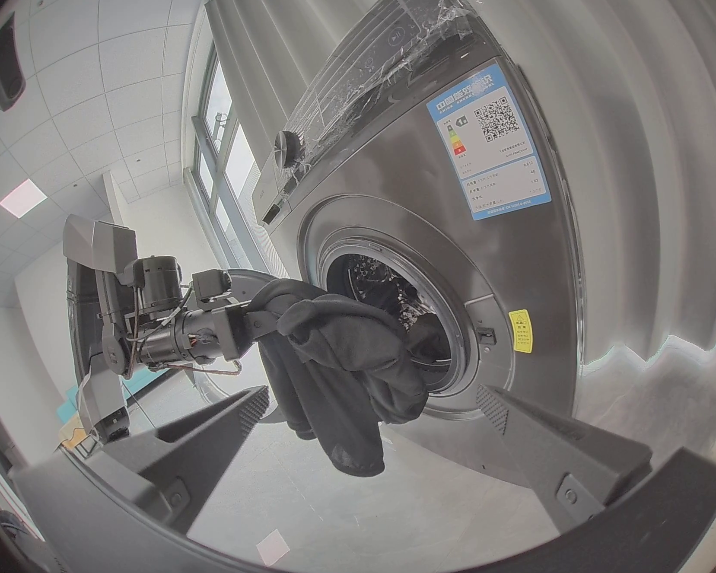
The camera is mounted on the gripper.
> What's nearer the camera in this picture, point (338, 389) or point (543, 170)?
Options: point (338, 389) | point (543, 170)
point (543, 170)
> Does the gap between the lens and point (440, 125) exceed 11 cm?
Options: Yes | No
Yes
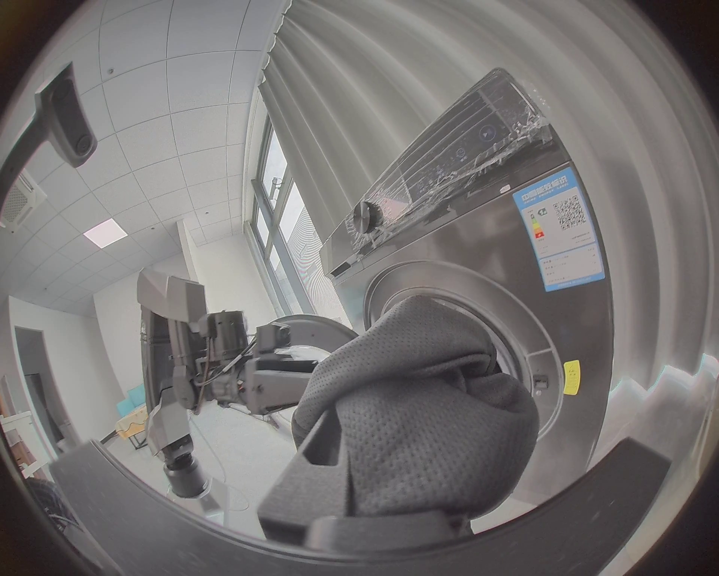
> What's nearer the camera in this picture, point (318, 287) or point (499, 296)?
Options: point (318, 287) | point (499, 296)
point (499, 296)
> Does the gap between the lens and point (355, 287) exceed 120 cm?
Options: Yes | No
No
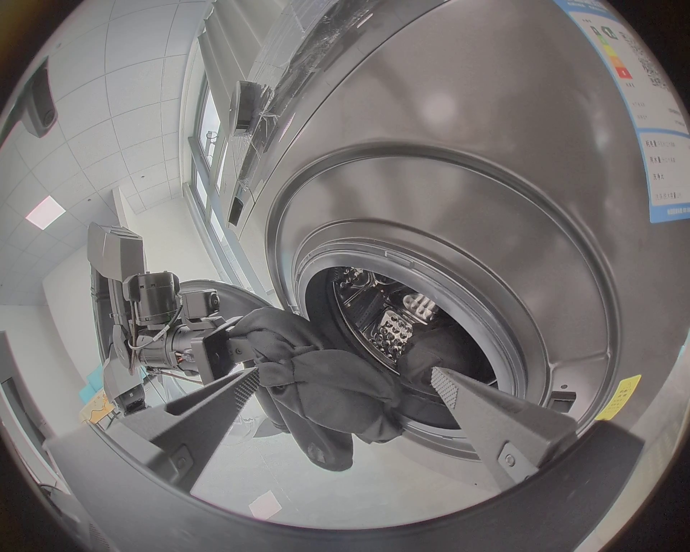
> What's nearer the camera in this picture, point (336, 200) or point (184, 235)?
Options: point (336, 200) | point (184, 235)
point (336, 200)
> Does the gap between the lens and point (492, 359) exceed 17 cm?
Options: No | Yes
No
